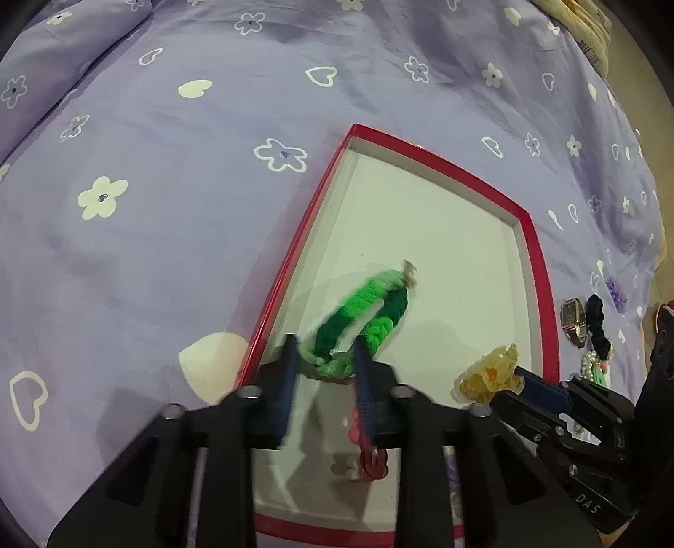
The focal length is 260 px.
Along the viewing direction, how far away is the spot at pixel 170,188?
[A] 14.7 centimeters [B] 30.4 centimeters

[A]

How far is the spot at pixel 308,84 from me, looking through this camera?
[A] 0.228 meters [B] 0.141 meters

[A]

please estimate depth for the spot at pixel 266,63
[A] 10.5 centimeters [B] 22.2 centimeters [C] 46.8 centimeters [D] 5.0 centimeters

[B]

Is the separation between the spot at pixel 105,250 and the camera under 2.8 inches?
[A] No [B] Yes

[A]

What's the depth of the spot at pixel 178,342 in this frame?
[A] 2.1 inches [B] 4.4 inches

[B]

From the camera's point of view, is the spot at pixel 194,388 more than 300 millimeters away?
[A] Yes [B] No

[B]

